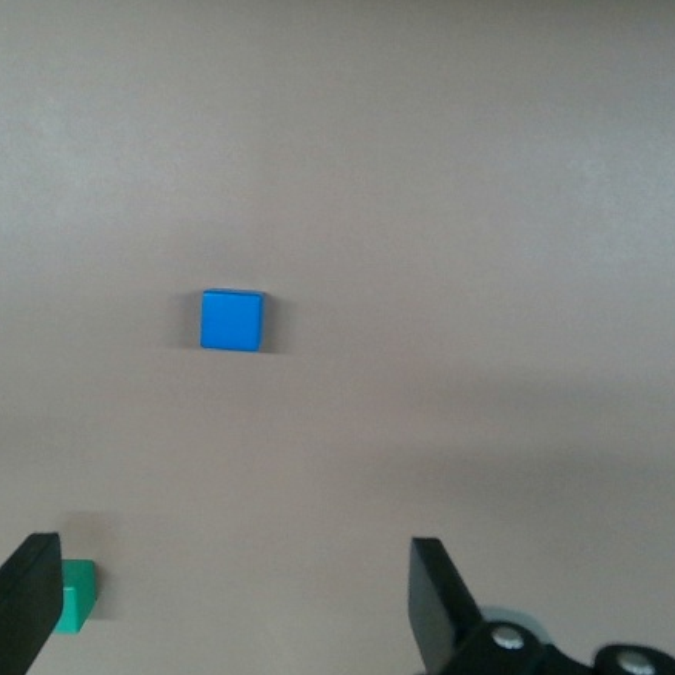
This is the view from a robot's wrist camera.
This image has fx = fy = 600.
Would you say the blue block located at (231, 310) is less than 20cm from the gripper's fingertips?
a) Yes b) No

b

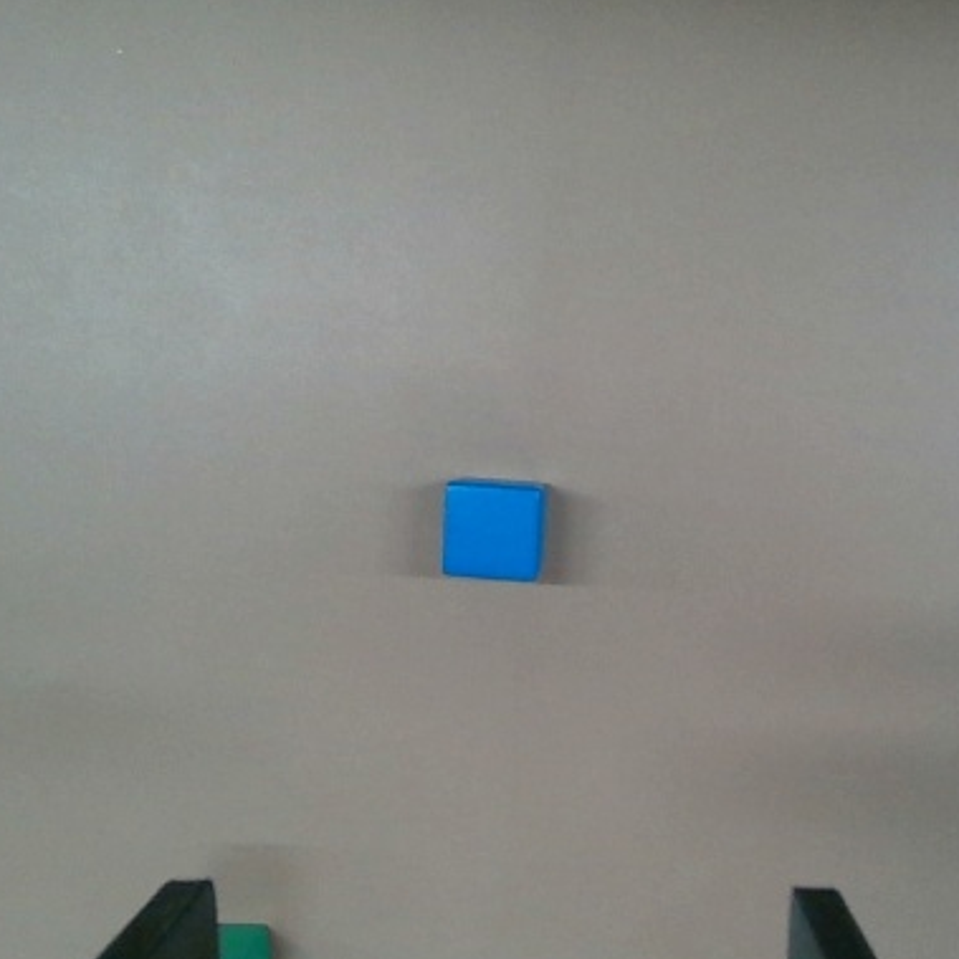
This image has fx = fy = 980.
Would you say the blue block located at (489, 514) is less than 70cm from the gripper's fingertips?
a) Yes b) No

a

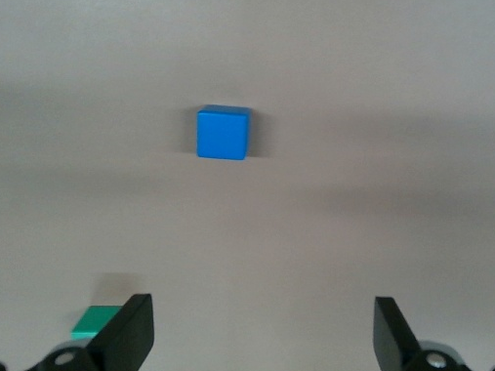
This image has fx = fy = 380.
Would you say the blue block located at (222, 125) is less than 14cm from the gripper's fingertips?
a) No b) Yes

a

